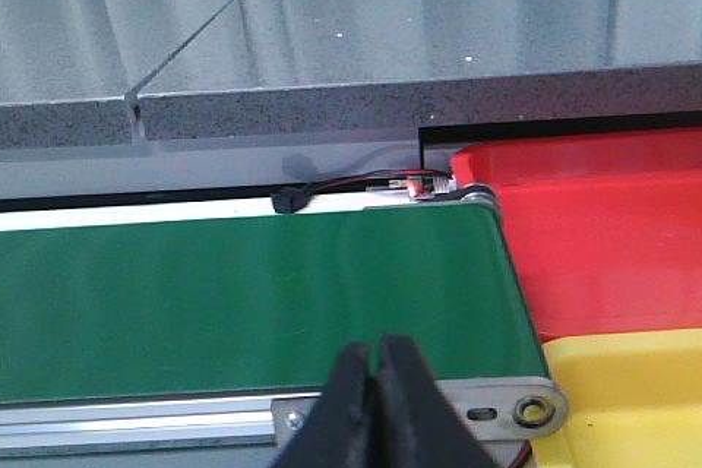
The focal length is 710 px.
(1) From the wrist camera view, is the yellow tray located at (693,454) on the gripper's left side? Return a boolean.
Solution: False
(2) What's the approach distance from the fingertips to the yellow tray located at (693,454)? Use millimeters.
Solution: About 157mm
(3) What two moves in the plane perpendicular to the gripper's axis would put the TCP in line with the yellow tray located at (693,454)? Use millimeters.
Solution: Right: 140mm and down: 144mm
